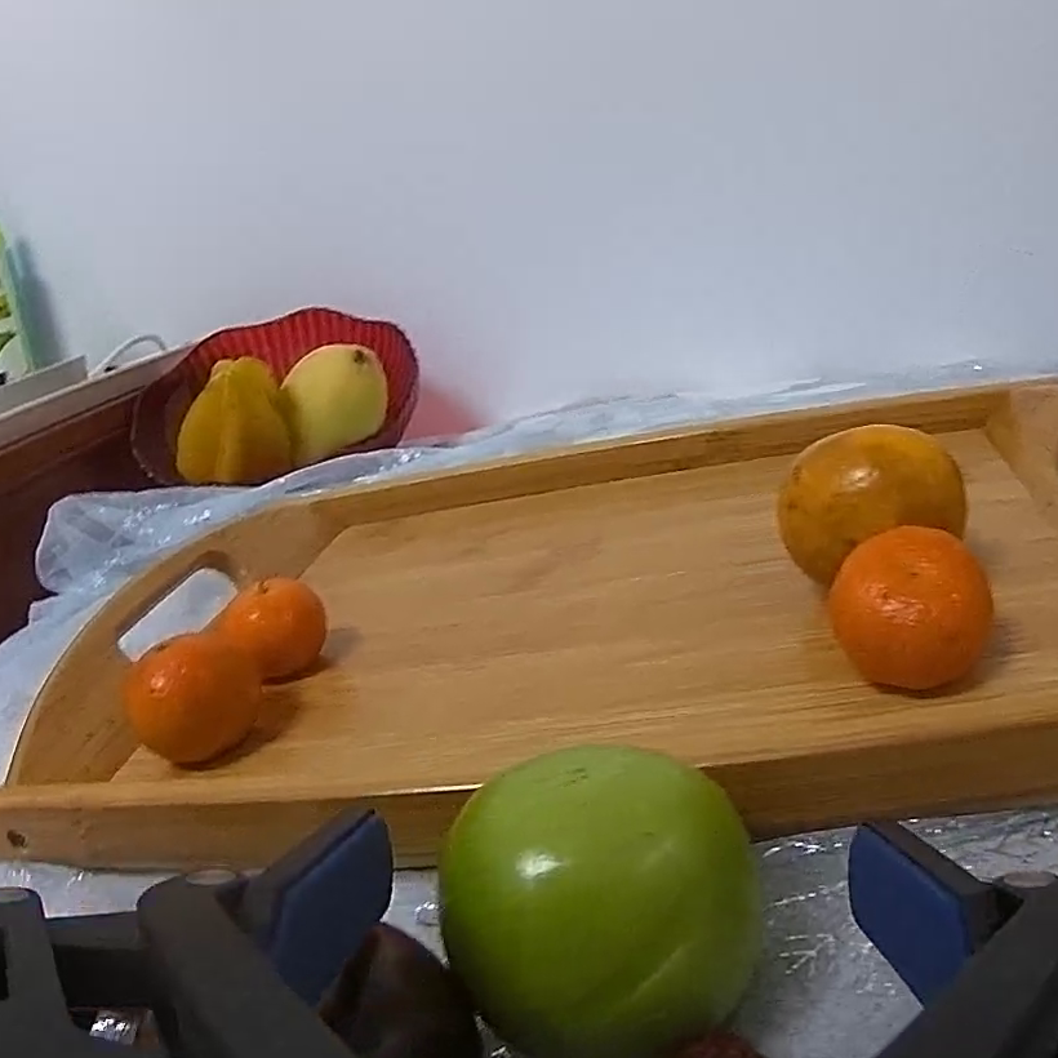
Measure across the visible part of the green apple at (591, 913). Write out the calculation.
Actual size ≈ 5.3 cm
Endpoints: (441, 917), (760, 909)
Size in the image = √((760 - 441)² + (917 - 909)²) = 319 px
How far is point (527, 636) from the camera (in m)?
0.301
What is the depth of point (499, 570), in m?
0.357
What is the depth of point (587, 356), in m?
0.758
